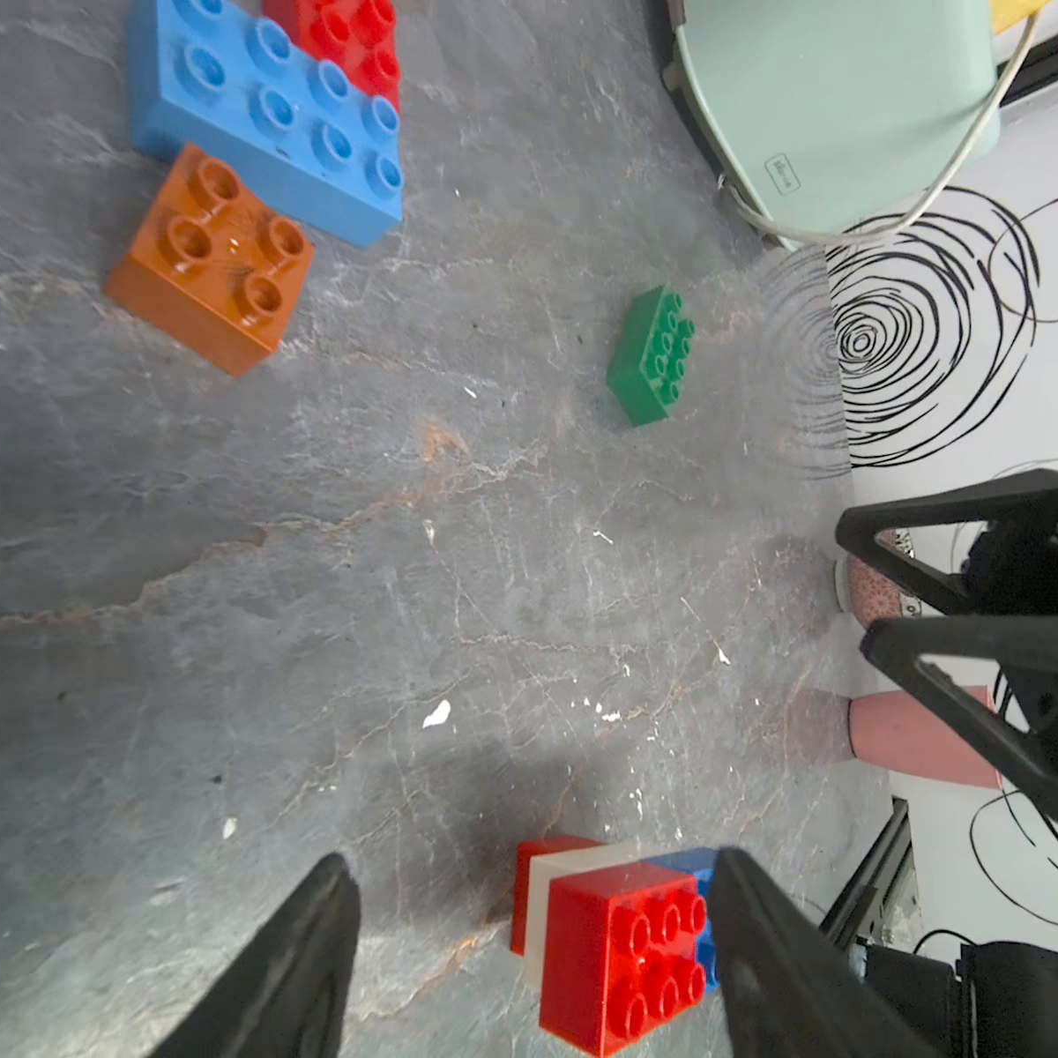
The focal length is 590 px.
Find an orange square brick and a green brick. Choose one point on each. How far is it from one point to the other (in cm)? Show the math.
Orange square brick: pixel (211, 277), depth: about 12.8 cm
Green brick: pixel (645, 372), depth: about 28.0 cm
Offset across the image: about 12.6 cm
Depth offset = 28.0 - 12.8 = 15.2 cm
Distance = sqrt(offset across the image^2 + depth offset^2) = sqrt(12.6^2 + 15.2^2) = 19.7 cm
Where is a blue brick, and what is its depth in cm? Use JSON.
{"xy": [234, 93], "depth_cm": 13.8}
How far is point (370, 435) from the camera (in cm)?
17.8
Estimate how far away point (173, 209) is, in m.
0.122
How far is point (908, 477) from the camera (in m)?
0.697
